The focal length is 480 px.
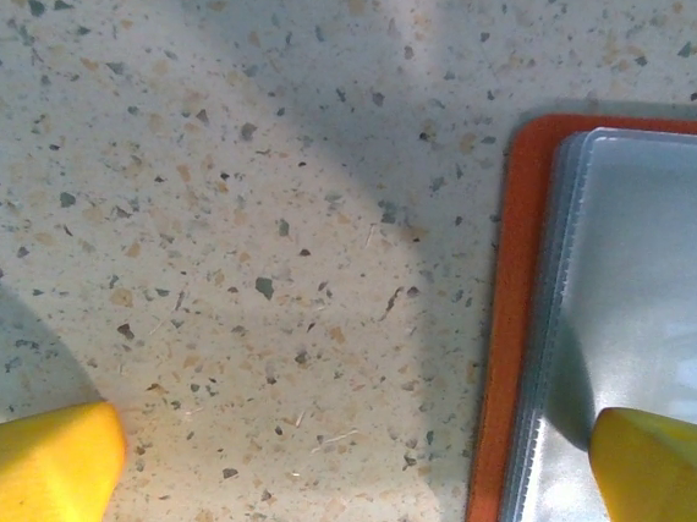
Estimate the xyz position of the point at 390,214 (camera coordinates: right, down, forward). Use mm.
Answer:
(8, -9, 90)

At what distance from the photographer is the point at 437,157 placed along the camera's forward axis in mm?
89

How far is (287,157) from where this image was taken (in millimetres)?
87

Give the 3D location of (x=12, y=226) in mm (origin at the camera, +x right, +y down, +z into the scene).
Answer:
(-61, -6, 85)

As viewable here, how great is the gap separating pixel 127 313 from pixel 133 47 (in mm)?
48

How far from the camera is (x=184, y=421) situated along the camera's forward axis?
0.095 m

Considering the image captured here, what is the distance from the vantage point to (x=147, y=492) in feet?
0.319

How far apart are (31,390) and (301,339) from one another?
53mm

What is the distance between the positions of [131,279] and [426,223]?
2.22 inches

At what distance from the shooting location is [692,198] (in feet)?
0.304

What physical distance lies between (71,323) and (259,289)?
1.43 inches

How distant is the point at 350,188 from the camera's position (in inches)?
3.49

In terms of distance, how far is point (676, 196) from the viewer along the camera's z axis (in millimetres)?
92

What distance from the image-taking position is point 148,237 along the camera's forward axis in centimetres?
8.8

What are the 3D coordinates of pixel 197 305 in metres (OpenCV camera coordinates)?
(-0.029, 0.008, 0.091)

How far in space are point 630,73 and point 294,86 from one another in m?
0.063

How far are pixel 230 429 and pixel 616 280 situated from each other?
84 mm

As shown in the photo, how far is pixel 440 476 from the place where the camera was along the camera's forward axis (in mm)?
101
